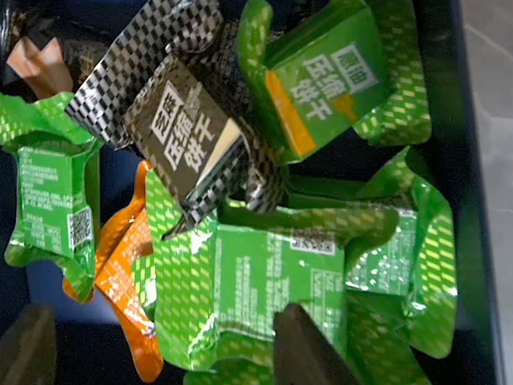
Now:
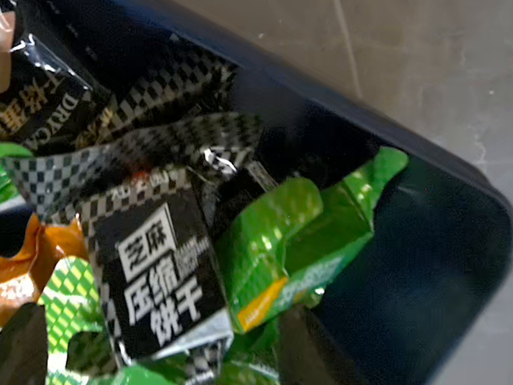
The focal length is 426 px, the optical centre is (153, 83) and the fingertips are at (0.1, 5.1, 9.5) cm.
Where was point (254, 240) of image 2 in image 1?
[247, 67]
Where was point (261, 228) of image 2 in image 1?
[246, 55]
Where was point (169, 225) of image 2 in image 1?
[174, 91]
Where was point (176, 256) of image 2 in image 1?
[186, 107]
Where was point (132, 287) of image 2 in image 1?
[167, 146]
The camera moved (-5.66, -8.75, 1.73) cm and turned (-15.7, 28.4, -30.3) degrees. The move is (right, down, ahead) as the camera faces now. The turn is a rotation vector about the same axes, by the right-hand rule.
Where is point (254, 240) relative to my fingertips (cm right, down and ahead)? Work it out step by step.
Same point in image 1: (247, 67)
Lens distortion: small
Without the rotation = (247, 67) rotated by (15.7, -28.4, 30.3) degrees = (67, -56)
Shift in y = -56 − 240 = -296 px
Pixels from centre = -56 − 83 = -139 px
Depth = (focal length × move down − pixels from centre × move ahead) / shift = (426 × (-8.75) − (-139) × 1.73) / (-296) = (-3727.5 − (-240.47)) / (-296) = -3487.03 / (-296) = 11.8 cm
Right of the camera ≈ 2.8 cm
Down from the camera ≈ 4.1 cm
From the fingertips = (right, down, depth) − fingertips = (2.8, 4.1, 11.8) − (0.1, 5.1, 9.5) = (2.7, -1.0, 2.3) cm
Would closing now pinch that exact spot? no
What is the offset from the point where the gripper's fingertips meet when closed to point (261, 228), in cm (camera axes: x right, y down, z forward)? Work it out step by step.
Same point in image 1: (246, 55)
Lens distortion: small
Without the rotation = (246, 55) rotated by (15.7, -28.4, 30.3) degrees = (73, -68)
Shift in y = -68 − 228 = -296 px
Pixels from centre = -68 − 83 = -151 px
Depth = (focal length × move down − pixels from centre × move ahead) / shift = (426 × (-8.75) − (-151) × 1.73) / (-296) = (-3727.5 − (-261.23)) / (-296) = -3466.27 / (-296) = 11.7 cm
Right of the camera ≈ 3.0 cm
Down from the camera ≈ 3.7 cm
From the fingertips = (right, down, depth) − fingertips = (3.0, 3.7, 11.7) − (0.1, 5.1, 9.5) = (2.9, -1.4, 2.2) cm
Would closing now pinch that exact spot? no
